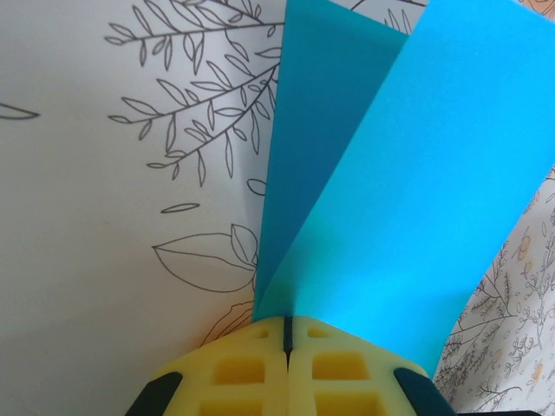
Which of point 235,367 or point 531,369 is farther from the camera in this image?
point 531,369

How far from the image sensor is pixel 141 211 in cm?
6.6

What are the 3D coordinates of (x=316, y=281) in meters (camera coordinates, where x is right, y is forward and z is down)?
(0.010, 0.093, 0.020)

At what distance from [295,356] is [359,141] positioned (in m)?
0.054

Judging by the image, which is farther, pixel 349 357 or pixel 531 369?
pixel 531 369

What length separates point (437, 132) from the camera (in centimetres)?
10.2

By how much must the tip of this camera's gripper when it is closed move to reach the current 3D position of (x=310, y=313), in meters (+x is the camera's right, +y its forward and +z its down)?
(0.006, 0.001, -0.005)

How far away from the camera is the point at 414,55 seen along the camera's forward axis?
9.1 cm

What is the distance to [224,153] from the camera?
0.072 meters

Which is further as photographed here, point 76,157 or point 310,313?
point 310,313

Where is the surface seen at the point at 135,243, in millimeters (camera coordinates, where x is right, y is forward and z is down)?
(-29, 67, 7)

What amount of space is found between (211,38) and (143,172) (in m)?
0.029

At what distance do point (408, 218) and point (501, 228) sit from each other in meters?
0.072

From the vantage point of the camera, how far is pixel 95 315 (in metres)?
0.066

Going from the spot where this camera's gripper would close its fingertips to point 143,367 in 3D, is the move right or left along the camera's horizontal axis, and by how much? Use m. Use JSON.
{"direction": "left", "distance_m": 0.032}

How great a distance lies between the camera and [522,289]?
19.2 centimetres

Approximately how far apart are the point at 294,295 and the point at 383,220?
0.114ft

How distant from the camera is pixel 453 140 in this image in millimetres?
107

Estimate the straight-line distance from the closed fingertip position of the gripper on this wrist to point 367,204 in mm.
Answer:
42

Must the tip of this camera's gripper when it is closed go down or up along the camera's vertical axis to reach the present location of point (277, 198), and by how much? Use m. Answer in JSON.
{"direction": "up", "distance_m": 0.037}

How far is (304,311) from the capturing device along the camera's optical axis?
9.4 cm

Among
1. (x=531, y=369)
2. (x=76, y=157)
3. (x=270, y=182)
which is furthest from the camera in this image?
(x=531, y=369)

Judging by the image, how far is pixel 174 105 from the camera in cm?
6.4

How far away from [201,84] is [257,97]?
0.013 metres

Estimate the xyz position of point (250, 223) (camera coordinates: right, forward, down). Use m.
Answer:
(-0.007, 0.080, 0.003)

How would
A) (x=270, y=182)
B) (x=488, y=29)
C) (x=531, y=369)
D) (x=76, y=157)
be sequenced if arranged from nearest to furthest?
(x=76, y=157) < (x=270, y=182) < (x=488, y=29) < (x=531, y=369)
